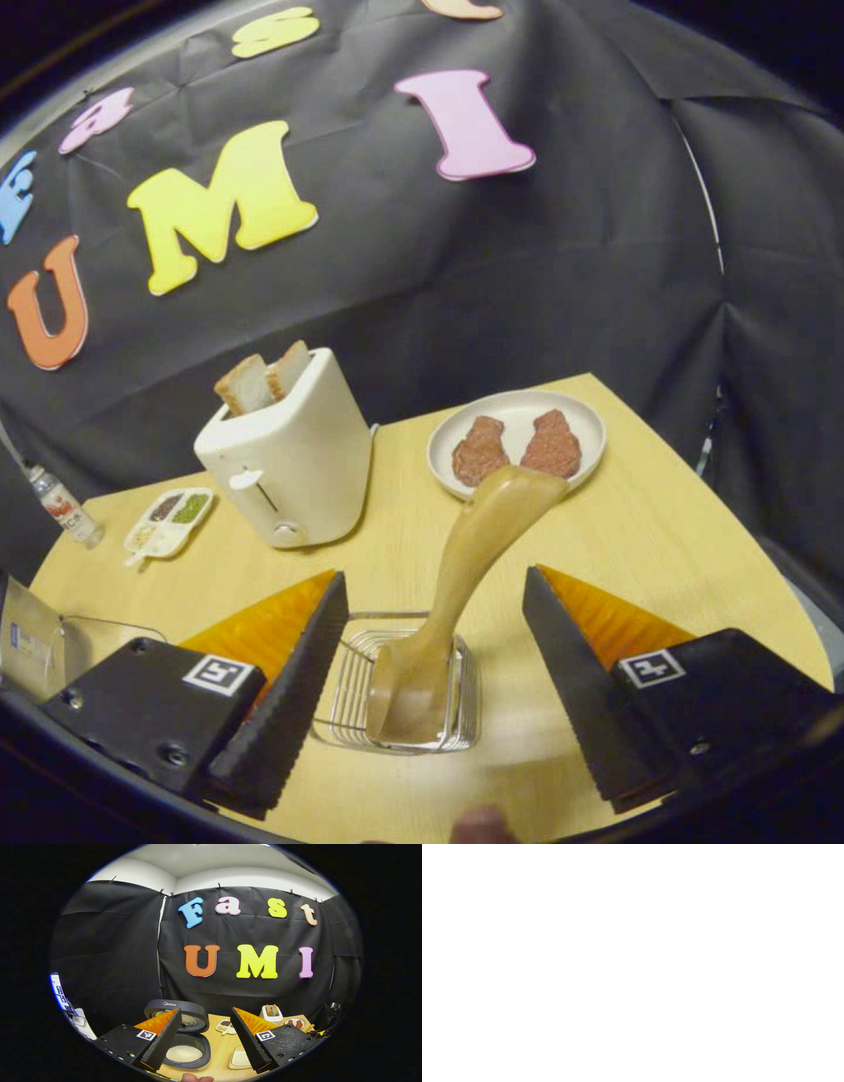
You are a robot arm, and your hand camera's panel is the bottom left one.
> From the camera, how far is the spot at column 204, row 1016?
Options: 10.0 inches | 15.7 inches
10.0 inches
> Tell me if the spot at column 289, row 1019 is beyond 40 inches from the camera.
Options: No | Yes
No
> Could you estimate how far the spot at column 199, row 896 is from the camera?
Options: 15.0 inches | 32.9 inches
32.9 inches
